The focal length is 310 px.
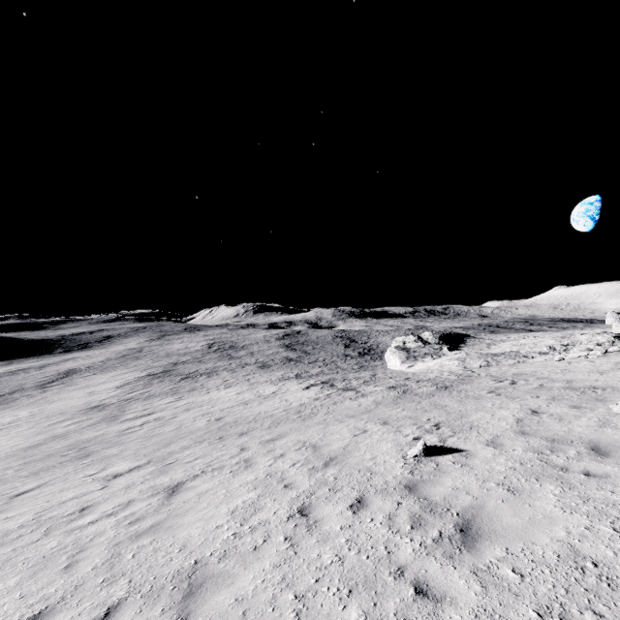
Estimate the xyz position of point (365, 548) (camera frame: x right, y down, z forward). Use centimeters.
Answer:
(82, 353, 458)

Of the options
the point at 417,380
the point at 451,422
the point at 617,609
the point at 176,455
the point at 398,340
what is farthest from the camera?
the point at 398,340

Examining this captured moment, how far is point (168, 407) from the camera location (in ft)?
84.3

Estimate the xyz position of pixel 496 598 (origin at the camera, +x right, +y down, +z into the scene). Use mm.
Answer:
(2015, 3114, 3350)

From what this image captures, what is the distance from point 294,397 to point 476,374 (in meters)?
13.3

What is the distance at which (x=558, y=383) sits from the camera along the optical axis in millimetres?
13820

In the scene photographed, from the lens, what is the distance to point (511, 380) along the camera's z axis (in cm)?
1681

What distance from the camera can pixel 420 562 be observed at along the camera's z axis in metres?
4.10

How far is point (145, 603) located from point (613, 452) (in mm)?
8580

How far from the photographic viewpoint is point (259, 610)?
377 cm

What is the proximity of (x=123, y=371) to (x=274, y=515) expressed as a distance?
60.7 m

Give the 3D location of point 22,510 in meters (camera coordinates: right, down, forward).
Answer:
(-7.72, 5.37, 8.33)

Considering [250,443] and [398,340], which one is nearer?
[250,443]

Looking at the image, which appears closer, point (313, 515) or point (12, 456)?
point (313, 515)

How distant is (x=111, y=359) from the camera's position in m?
69.4

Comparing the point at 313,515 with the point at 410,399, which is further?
the point at 410,399

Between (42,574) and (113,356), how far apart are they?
82137 millimetres

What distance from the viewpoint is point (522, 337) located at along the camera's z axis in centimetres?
6506

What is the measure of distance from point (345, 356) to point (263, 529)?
187 feet

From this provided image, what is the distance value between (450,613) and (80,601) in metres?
5.04

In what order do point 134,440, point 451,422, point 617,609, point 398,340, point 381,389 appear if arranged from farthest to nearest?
1. point 398,340
2. point 381,389
3. point 134,440
4. point 451,422
5. point 617,609

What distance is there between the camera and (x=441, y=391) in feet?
54.3

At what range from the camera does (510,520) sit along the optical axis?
182 inches
